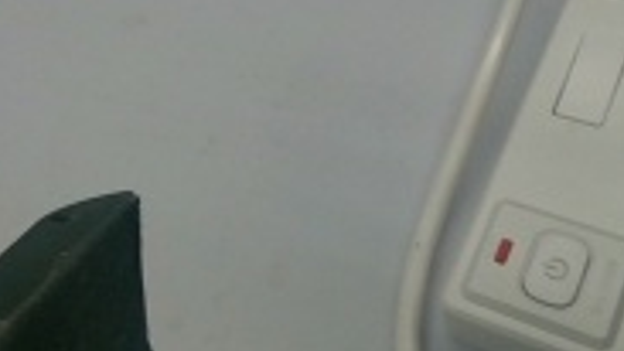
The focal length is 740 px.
Question: Estimate the distance from the camera to the spot at (363, 69).
[A] 10.0 in [B] 5.5 in [C] 3.0 in [D] 18.2 in
Answer: [A]

Question: Of the spot at (462, 315) and the spot at (226, 56), which one is farther from the camera?
[A] the spot at (226, 56) [B] the spot at (462, 315)
Answer: [A]

Question: Estimate, in the real 3D scene, the distance from the spot at (312, 281) to the spot at (363, 69).
[A] 3.0 in [B] 1.4 in [C] 0.7 in
Answer: [A]

Question: Is the small red indicator seen at (506, 253) nearer to the point the photo was taken from than the spot at (339, 185)?
[A] No [B] Yes
Answer: [B]

Question: Let me know whether the spot at (312, 281) is farther from the camera than 5 in.
[A] No [B] Yes
Answer: [B]

